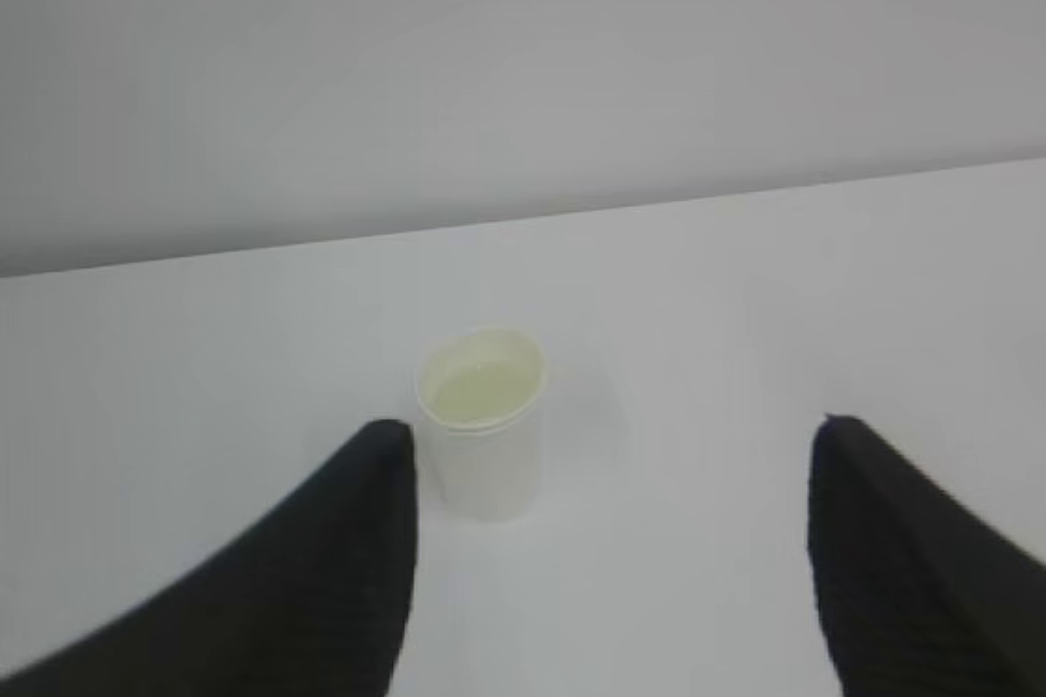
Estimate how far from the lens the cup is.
It's about 456 mm away.
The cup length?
Probably 95 mm.
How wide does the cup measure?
I'd put it at 53 mm.
